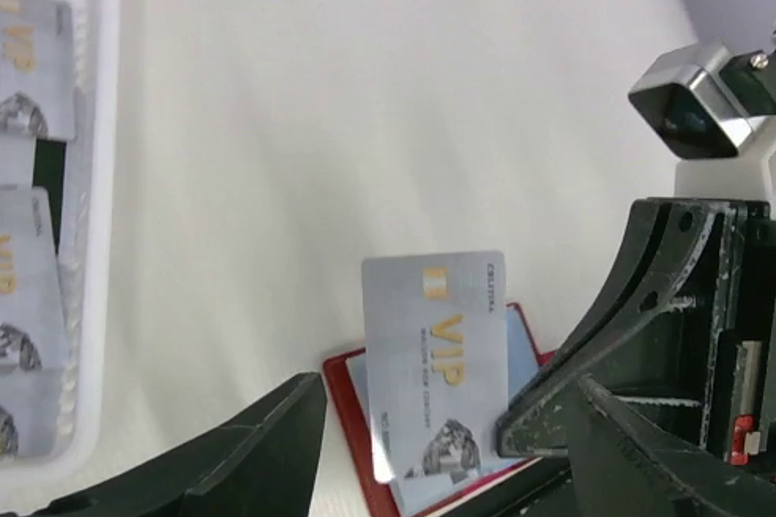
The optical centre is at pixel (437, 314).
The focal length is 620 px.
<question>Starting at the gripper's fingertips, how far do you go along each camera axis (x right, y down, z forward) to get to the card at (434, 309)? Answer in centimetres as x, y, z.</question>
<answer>(-0.2, -2.1, 7.3)</answer>
